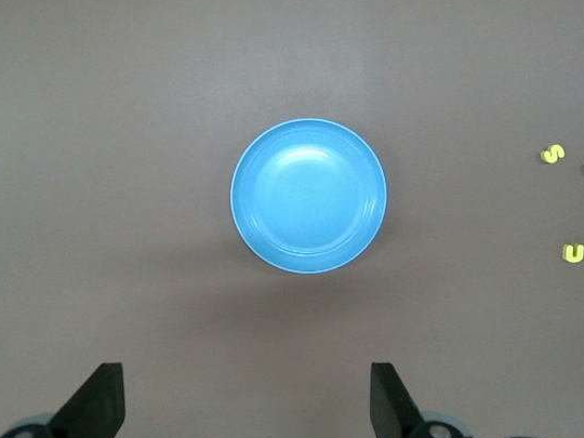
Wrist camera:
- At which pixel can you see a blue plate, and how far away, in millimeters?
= (309, 197), 549 mm
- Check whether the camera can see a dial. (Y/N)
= N
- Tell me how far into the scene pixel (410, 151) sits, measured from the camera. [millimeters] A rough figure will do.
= 548
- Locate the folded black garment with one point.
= Folded black garment not found
